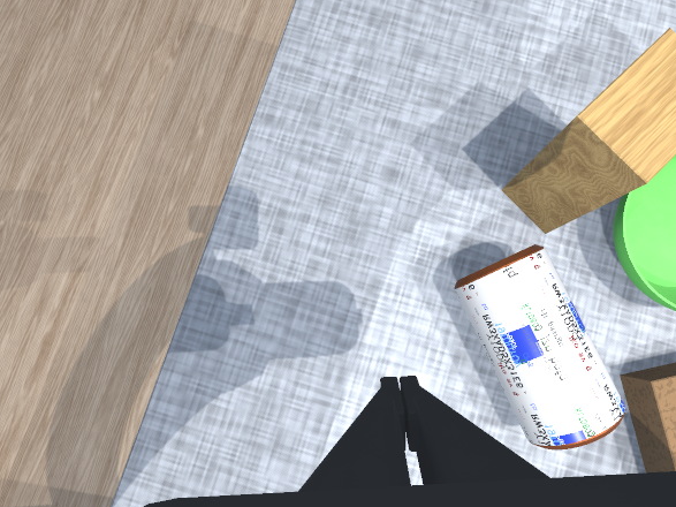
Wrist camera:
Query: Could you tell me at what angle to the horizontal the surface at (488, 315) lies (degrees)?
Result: 53
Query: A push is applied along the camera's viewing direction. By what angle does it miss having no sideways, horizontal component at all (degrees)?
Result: 11
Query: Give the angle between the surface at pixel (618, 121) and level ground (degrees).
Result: 0
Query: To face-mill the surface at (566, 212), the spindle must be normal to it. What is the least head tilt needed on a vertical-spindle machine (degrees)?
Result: 90
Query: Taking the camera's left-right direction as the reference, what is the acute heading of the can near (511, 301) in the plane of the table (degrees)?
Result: 66
